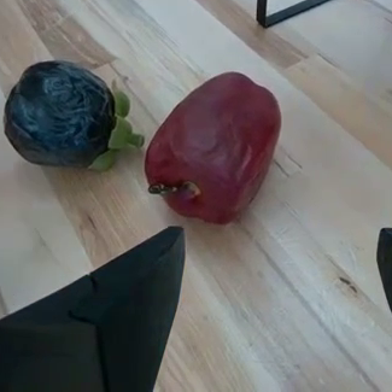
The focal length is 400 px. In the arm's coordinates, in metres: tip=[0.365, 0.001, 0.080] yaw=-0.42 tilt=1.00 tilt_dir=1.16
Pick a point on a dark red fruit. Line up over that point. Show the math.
Dark red fruit: pixel (215, 145)
Spot straight below the gripper: (273, 338)
Gap right in the picture ~ -0.027 m
Gap up in the picture ~ 0.072 m
Picture right, in the arm's axes = (cos(yaw), sin(yaw)) = (cos(-0.42), sin(-0.42)) = (0.913, -0.408)
Picture up, in the arm's axes = (-sin(yaw), cos(yaw)) = (0.408, 0.913)
Move = gap right * picture right + gap up * picture up = -0.027 * (0.913, -0.408) + 0.072 * (0.408, 0.913) = (0.005, 0.077) m
Target = tip + move = (0.365, 0.001) + (0.005, 0.077) = (0.370, 0.078) m
Length of the move = sqrt(0.005**2 + 0.077**2) = 0.077 m
Lined up before moving (within 0.02 m)? 0.077 >= 0.02, so no
